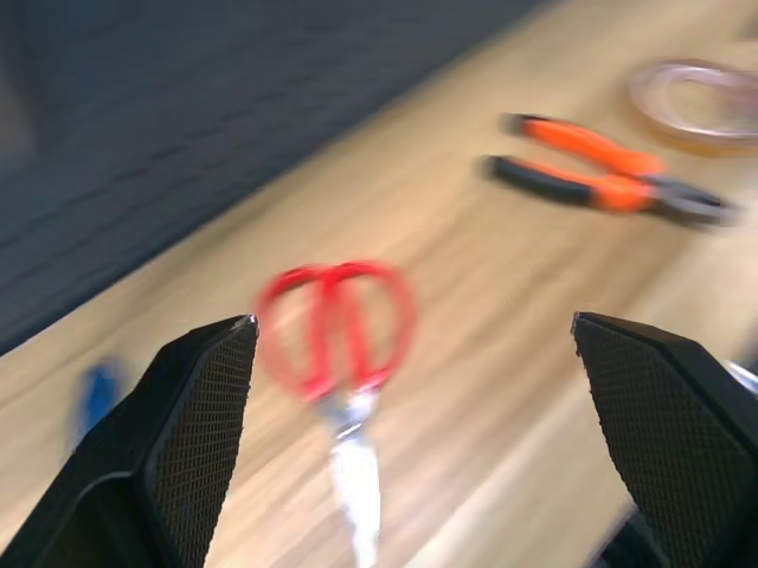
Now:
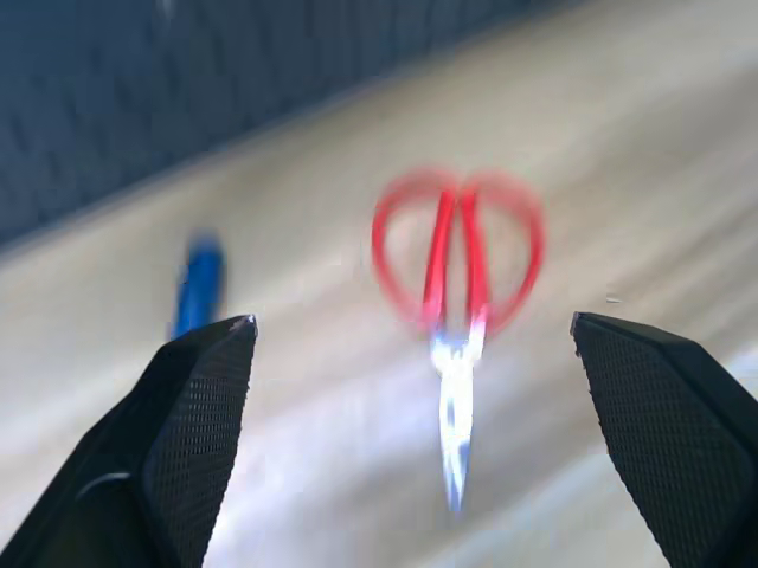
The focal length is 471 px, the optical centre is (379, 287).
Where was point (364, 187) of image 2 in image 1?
[241, 290]
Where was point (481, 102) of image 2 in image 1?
[333, 193]
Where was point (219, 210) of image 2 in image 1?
[108, 343]
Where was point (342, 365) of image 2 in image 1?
hidden
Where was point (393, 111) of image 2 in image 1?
[258, 218]
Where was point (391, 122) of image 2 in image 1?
[257, 228]
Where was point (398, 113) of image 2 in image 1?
[262, 218]
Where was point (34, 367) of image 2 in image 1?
out of view
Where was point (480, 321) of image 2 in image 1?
[365, 385]
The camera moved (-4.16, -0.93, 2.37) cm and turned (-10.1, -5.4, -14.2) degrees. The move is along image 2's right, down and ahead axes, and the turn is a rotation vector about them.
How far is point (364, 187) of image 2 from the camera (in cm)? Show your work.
In image 1: (241, 290)
Lens distortion: small
Without the rotation = (241, 290) rotated by (10.1, 5.4, 14.2) degrees = (299, 179)
Disparity in x = 299 − 364 = -65 px
Pixels from centre = 299 − 379 = -80 px
Depth = (focal length × move right − pixels from centre × move ahead) ÷ disparity = (471 × (-4.16) − (-80) × 2.37) ÷ (-65) = (-1959.36 − (-189.6)) ÷ (-65) = -1769.76 ÷ (-65) = 27.2 cm
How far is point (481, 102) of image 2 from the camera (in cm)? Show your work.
In image 1: (333, 193)
Lens distortion: small
Without the rotation = (333, 193) rotated by (10.1, 5.4, 14.2) degrees = (412, 100)
Disparity in x = 412 − 481 = -69 px
Pixels from centre = 412 − 379 = 33 px
Depth = (focal length × move right − pixels from centre × move ahead) ÷ disparity = (471 × (-4.16) − 33 × 2.37) ÷ (-69) = (-1959.36 − 78.21) ÷ (-69) = -2037.57 ÷ (-69) = 29.5 cm
